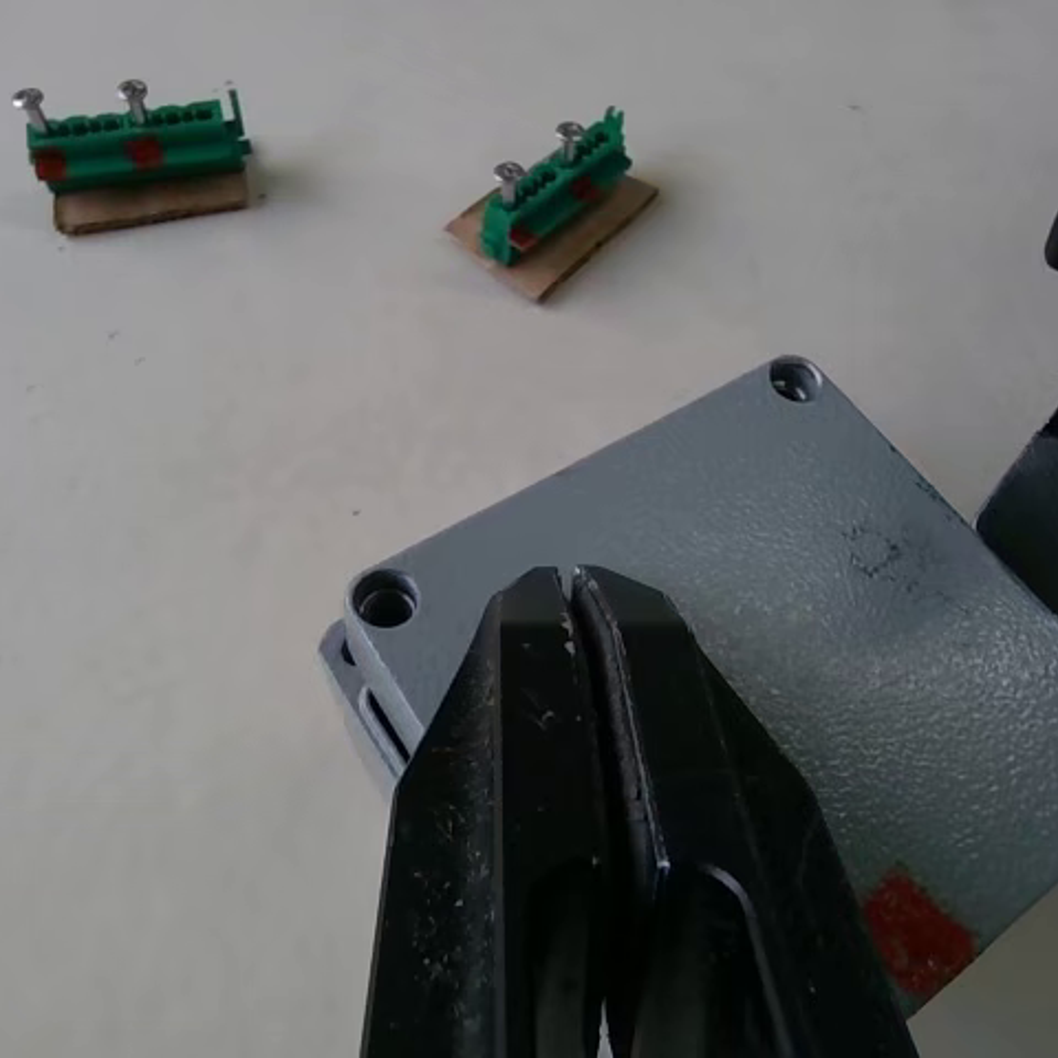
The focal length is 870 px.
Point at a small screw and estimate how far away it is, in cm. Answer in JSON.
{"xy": [27, 100], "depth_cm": 18.6}
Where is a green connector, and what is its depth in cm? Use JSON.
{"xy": [536, 203], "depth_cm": 20.0}
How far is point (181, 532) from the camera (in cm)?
16.9
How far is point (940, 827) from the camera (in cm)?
9.8
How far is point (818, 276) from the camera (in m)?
0.22
